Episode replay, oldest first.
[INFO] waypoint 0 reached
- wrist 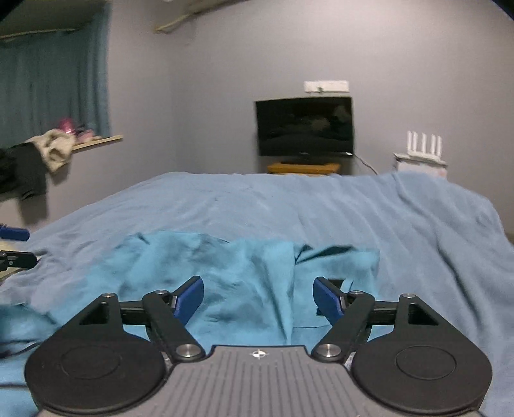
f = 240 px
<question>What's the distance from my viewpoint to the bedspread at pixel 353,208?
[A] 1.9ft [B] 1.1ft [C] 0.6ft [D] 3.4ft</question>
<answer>[A] 1.9ft</answer>
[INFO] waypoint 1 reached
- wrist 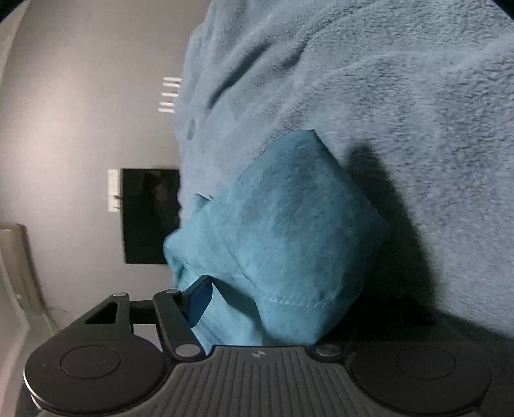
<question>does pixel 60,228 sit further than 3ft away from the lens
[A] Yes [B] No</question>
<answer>[A] Yes</answer>
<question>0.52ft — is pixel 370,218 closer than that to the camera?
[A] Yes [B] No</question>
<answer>[A] Yes</answer>
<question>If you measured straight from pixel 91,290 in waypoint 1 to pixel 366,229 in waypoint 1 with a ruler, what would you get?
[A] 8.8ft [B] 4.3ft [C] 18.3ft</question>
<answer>[A] 8.8ft</answer>
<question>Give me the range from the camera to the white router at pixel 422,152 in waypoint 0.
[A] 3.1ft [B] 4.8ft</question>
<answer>[B] 4.8ft</answer>
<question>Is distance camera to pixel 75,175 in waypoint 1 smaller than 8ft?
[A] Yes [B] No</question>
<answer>[A] Yes</answer>
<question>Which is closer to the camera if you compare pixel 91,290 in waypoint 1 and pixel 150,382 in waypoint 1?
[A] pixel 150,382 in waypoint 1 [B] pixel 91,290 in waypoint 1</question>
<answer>[A] pixel 150,382 in waypoint 1</answer>
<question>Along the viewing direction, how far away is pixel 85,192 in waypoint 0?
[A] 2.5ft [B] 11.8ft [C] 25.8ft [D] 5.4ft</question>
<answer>[D] 5.4ft</answer>
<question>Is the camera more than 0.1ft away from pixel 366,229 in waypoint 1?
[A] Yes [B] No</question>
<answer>[A] Yes</answer>
